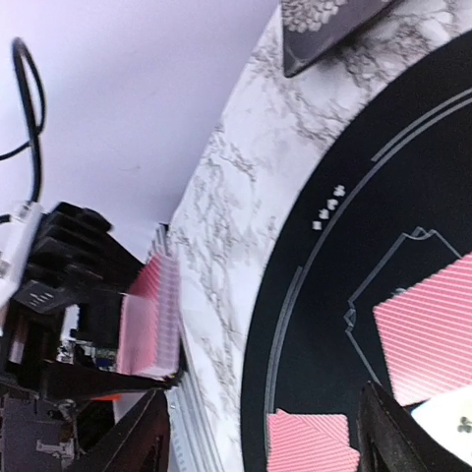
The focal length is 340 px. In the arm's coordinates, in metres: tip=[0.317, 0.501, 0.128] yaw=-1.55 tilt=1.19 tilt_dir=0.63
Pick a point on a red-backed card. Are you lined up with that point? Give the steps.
Red-backed card: at (458, 329)
Going straight down, the gripper lands at: (437, 377)
Gap right in the picture ≈ 0.015 m
Gap up in the picture ≈ 0.023 m
Picture right, in the arm's axes = (cos(yaw), sin(yaw)) = (cos(-1.55), sin(-1.55)) = (0.021, -1.000)
Picture up, in the arm's axes = (-sin(yaw), cos(yaw)) = (1.000, 0.021)
Move = gap right * picture right + gap up * picture up = 0.015 * (0.021, -1.000) + 0.023 * (1.000, 0.021) = (0.023, -0.015) m
New position = tip + move = (0.317, 0.501) + (0.023, -0.015) = (0.340, 0.486) m
Distance to move = sqrt(0.023^2 + (-0.015)^2) = 0.027 m
Lined up (within 0.02 m)? 0.027 >= 0.02, so no
